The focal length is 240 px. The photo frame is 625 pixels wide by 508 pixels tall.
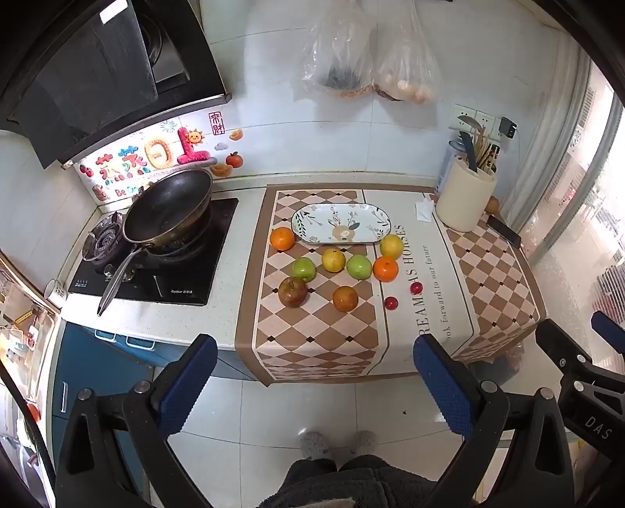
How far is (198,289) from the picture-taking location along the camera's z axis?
56.0 cm

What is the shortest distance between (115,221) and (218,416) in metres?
1.055

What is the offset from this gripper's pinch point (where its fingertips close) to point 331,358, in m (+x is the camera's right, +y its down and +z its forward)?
(0.037, 0.176, 0.382)

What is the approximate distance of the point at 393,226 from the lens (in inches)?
26.48

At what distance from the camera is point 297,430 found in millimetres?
976

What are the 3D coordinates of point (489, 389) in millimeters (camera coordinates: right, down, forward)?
(65, 46, 62)

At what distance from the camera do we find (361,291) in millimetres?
551

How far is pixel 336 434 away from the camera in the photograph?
3.144 ft

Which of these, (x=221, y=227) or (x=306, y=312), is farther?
(x=221, y=227)

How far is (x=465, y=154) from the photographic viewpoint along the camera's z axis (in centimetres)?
57.9

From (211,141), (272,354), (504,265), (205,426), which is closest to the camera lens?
(272,354)

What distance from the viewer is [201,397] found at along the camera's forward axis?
1062mm

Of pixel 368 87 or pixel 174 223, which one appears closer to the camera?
pixel 368 87

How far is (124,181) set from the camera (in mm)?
719

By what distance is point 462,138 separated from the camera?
493 millimetres

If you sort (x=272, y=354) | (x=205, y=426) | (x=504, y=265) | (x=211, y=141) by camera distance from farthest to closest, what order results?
(x=205, y=426) > (x=211, y=141) > (x=504, y=265) > (x=272, y=354)

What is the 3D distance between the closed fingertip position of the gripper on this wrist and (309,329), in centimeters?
38.3

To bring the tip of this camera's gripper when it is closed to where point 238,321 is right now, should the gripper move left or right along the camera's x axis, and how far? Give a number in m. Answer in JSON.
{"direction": "left", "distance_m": 0.172}

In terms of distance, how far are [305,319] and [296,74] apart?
2.075 feet

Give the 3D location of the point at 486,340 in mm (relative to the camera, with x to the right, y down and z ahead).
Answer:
(468, 205, 505)

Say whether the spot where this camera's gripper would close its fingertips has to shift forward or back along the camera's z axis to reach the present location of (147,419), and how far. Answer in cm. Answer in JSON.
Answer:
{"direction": "back", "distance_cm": 8.0}

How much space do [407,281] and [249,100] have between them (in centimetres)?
66.3

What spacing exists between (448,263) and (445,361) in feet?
1.959

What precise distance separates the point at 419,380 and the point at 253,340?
1.042 meters

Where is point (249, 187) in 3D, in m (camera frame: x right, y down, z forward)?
(-0.232, -0.277, 0.802)

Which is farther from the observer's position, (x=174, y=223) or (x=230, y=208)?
(x=230, y=208)

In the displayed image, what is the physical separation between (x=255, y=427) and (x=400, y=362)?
34.54 inches
